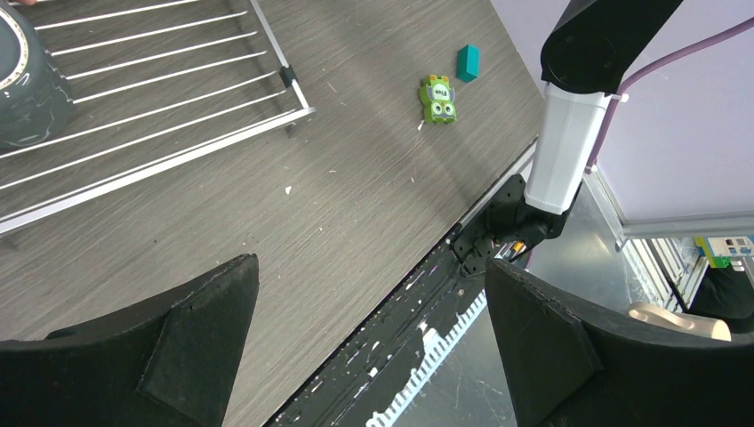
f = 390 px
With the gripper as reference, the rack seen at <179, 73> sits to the left.
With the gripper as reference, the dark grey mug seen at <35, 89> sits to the left.
